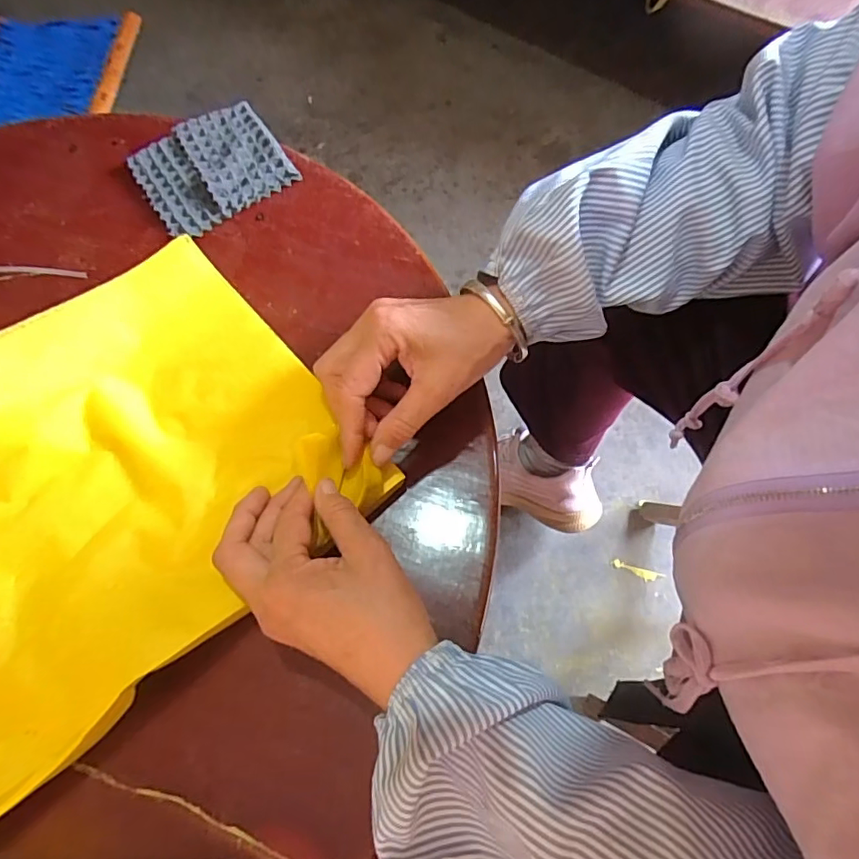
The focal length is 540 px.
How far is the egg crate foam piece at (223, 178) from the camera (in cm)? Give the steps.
Edge pixels: (149, 202), (272, 133)
Real size: about 13.1 cm
Size in pixels = sqrt((272 - 149)^2 + (202 - 133)^2) = 141 px
Depth = focal length * real size / size in pixels = 540 * 13.1 / 141 = 50.2 cm
